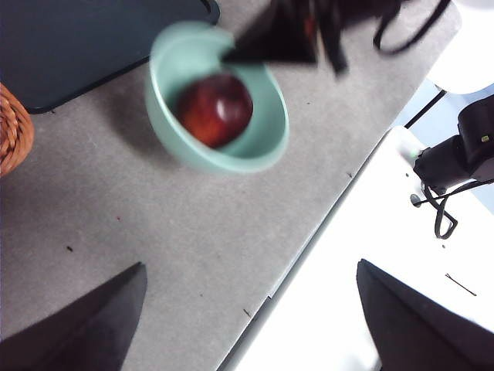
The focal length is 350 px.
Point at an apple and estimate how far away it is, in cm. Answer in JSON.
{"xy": [214, 107], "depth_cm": 28.9}
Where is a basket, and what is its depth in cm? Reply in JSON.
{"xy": [18, 129], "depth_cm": 23.1}
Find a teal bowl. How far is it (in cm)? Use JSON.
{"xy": [187, 50], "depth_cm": 29.7}
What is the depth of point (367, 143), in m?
0.48
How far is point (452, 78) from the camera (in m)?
1.15
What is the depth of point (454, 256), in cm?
47.1
